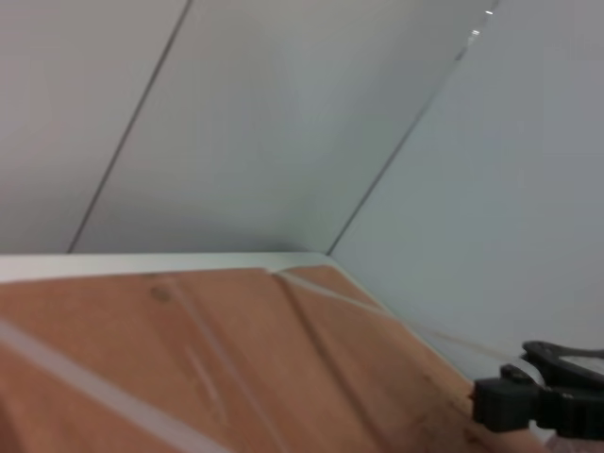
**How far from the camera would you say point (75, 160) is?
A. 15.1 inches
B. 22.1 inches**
B.

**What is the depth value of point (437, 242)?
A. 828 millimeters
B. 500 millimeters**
A.

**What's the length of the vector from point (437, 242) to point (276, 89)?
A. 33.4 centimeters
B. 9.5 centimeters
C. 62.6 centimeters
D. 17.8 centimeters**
A.

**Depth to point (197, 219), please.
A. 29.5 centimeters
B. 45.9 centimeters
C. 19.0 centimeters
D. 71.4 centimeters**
D.

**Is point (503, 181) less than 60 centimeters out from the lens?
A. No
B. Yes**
A.

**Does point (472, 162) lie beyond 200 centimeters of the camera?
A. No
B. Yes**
A.

